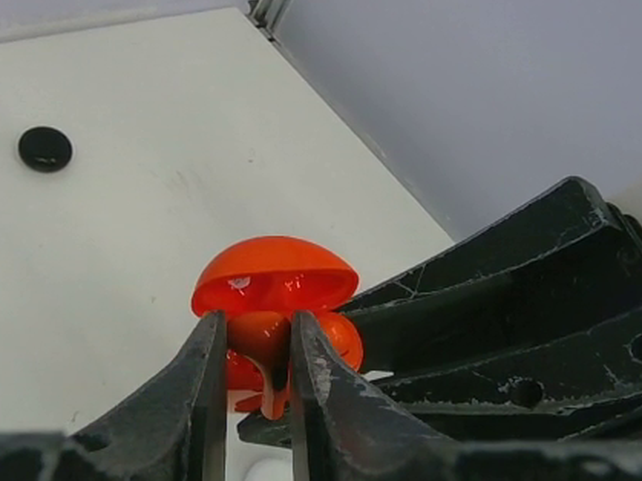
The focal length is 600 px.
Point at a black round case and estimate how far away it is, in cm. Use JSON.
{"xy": [46, 149], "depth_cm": 56.1}
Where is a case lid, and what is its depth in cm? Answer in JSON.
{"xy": [275, 273], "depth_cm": 15.8}
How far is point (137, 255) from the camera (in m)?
0.554
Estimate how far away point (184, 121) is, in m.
0.679
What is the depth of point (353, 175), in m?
0.745
